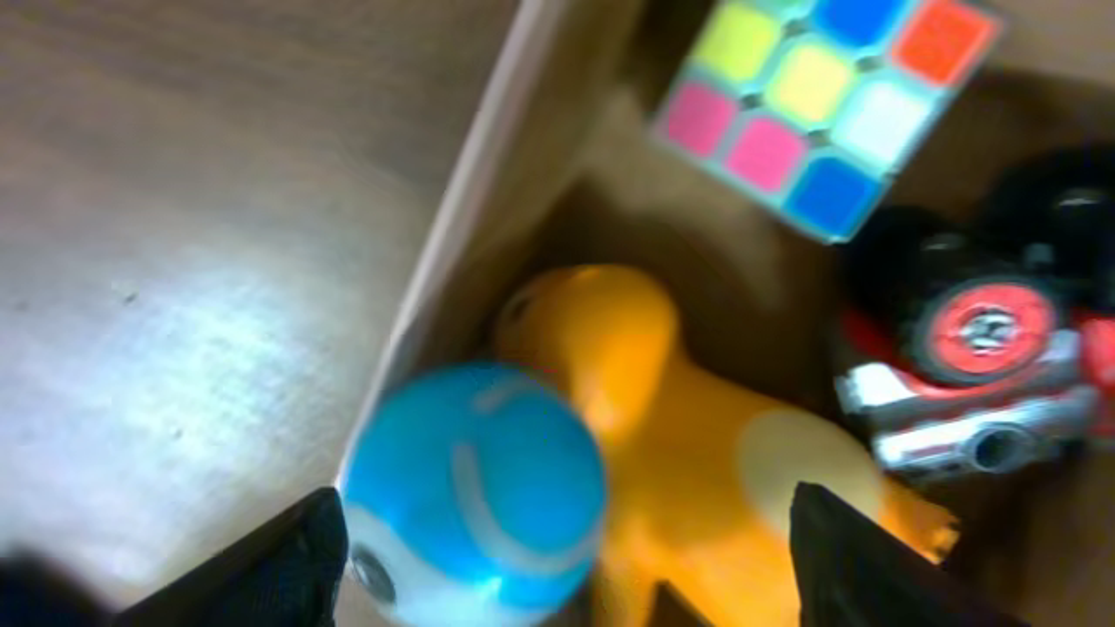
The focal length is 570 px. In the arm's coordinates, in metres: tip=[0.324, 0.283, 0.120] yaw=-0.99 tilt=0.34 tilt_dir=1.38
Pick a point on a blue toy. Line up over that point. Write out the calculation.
Blue toy: at (474, 478)
Spot straight below the gripper: (595, 425)
Gap right in the image ≈ -0.021 m
Gap up in the image ≈ -0.004 m
Image right, in the arm's axes = (cos(yaw), sin(yaw)) = (cos(-0.99), sin(-0.99)) = (0.549, -0.836)
Image up, in the arm's axes = (-sin(yaw), cos(yaw)) = (0.836, 0.549)
Move = gap right × image right + gap up × image up = -0.021 × (0.549, -0.836) + (-0.004) × (0.836, 0.549) = (-0.015, 0.015) m
Target = tip + move = (0.324, 0.283) + (-0.015, 0.015) = (0.309, 0.298) m
Length of the move = √((-0.015)² + 0.015²) = 0.021 m
Lined up to begin with (within 0.02 m)? 0.021 ≥ 0.02, so no
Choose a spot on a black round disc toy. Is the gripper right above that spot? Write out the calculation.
Black round disc toy: at (966, 312)
Spot straight below the gripper: (595, 425)
Gap right in the image ≈ 0.082 m
Gap up in the image ≈ 0.029 m
Image right, in the arm's axes = (cos(yaw), sin(yaw)) = (cos(-0.99), sin(-0.99)) = (0.549, -0.836)
Image up, in the arm's axes = (-sin(yaw), cos(yaw)) = (0.836, 0.549)
Move = gap right × image right + gap up × image up = 0.082 × (0.549, -0.836) + 0.029 × (0.836, 0.549) = (0.069, -0.053) m
Target = tip + move = (0.324, 0.283) + (0.069, -0.053) = (0.393, 0.230) m
Length of the move = √(0.069² + (-0.053)²) = 0.087 m
Lined up (within 0.02 m)? 0.087 ≥ 0.02, so no
